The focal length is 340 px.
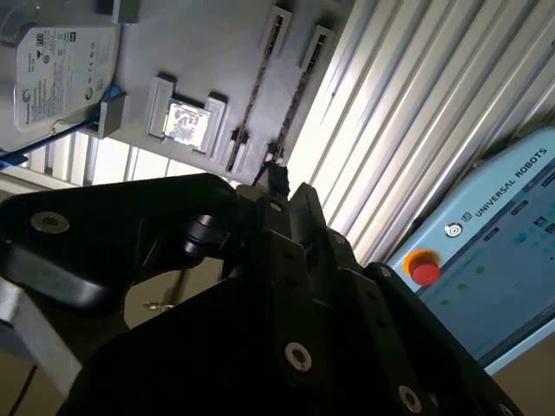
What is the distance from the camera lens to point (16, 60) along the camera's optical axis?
0.18 metres

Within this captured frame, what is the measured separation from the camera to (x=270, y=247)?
89mm

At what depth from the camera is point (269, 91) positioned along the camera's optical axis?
303mm

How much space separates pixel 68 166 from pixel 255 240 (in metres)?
0.33

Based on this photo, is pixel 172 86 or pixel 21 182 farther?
pixel 21 182

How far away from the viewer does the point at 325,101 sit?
1.030 feet

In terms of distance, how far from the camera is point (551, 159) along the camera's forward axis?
306mm

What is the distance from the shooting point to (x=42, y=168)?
0.35 meters

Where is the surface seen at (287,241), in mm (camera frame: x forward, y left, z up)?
(96, -3, -10)

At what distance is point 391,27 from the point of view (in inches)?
11.19

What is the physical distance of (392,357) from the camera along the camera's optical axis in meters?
0.07

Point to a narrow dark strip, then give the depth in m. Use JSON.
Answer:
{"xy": [295, 104], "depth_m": 0.308}

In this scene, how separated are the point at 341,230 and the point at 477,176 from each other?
5.64 inches

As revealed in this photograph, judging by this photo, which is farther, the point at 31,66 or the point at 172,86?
the point at 172,86

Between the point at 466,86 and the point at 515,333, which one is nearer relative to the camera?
the point at 466,86

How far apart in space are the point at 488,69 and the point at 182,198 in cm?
31.5

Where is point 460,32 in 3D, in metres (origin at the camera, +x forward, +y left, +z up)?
(0.285, -0.155, 0.147)

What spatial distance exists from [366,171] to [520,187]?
0.463 ft
